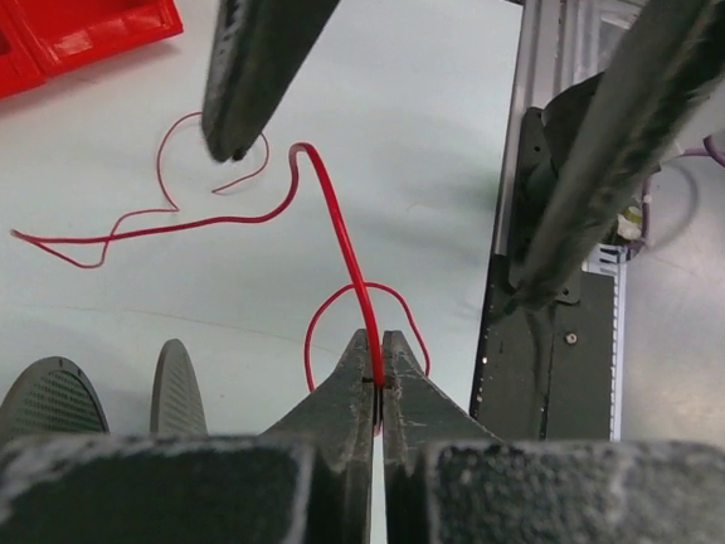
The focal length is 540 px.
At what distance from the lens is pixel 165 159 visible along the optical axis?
1.550 feet

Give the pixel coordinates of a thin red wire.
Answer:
(334, 215)

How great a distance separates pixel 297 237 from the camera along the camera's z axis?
1.531 ft

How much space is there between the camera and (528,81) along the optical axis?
0.562 meters

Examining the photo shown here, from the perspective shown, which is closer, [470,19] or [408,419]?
[408,419]

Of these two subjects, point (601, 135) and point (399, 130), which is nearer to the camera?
point (601, 135)

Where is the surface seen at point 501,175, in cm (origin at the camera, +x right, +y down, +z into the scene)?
(13.5, -9.3, 51.9)

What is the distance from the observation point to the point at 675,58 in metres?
0.077

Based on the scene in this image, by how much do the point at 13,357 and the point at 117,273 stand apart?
9.2 centimetres

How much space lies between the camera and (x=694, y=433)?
18.04 inches

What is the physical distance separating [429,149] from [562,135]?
145 millimetres

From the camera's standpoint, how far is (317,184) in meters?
0.485

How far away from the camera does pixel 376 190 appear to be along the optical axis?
19.40 inches

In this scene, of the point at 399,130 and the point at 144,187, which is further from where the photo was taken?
the point at 399,130

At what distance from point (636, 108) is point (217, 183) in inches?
16.87

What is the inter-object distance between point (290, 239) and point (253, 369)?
0.113m

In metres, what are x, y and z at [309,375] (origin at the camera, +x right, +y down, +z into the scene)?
(-0.042, 0.082, 0.430)

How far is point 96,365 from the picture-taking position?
0.410m
